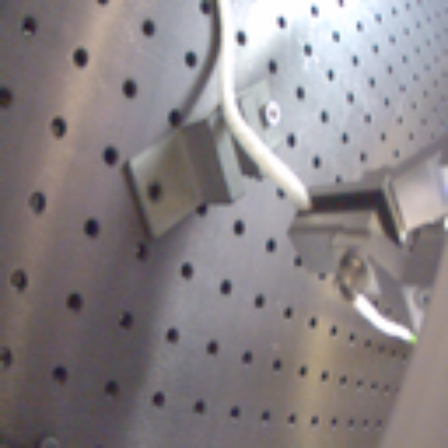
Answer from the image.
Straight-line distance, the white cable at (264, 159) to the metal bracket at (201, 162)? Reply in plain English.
~1.6 inches
